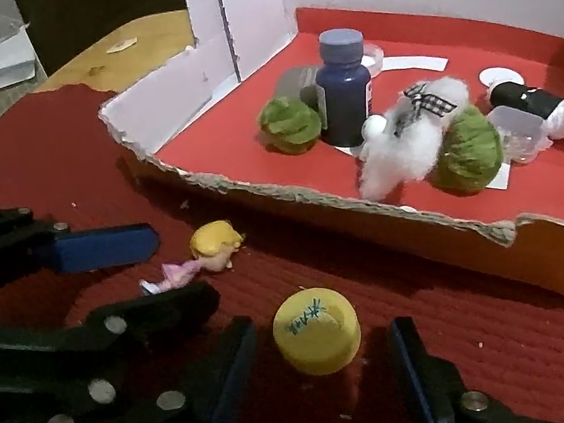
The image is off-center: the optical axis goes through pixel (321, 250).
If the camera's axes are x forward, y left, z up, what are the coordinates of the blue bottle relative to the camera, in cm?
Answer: (17.2, -1.0, 7.0)
